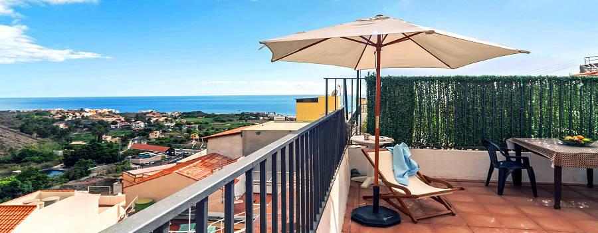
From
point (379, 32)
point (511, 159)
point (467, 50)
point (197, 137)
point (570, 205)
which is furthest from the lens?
point (197, 137)

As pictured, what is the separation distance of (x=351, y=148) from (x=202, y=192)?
528 centimetres

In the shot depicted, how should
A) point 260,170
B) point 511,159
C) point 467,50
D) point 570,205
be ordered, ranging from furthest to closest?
point 511,159 > point 570,205 > point 467,50 > point 260,170

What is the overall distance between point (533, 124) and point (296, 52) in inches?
180

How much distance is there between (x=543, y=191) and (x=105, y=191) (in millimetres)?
42138

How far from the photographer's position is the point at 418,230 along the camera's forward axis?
3.57 m

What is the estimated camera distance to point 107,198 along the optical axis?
70.7 ft

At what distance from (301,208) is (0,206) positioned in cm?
2064

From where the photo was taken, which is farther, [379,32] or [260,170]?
[379,32]

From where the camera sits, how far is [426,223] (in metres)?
3.75

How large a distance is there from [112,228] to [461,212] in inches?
171

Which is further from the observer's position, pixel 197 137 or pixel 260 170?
pixel 197 137

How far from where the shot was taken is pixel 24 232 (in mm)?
14656

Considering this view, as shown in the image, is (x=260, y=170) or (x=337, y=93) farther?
(x=337, y=93)

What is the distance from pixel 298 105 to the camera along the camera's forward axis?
1962cm

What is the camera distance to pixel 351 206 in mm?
4367

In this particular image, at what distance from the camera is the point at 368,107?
6160 millimetres

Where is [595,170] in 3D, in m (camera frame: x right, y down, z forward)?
(4.66, 0.85, 5.43)

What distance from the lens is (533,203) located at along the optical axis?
4.48m

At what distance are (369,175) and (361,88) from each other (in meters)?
1.60

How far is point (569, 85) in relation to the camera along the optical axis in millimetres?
5730

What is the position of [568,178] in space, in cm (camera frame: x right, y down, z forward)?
(429, 98, 549)

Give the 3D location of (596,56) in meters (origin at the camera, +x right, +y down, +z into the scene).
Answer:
(16.49, -3.30, 19.11)
